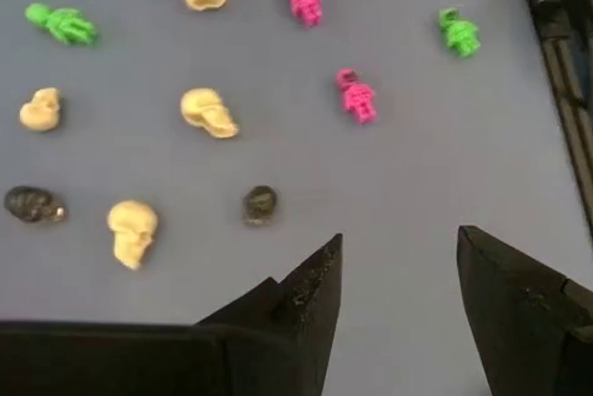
Looking at the cream skull at pixel (131, 215), how wide is it? Tell me briefly. Probably around 2.3 cm.
Tell me the distance between the camera and the cream skull at pixel (131, 215). Tell me briefly. Looks like 20.0 cm.
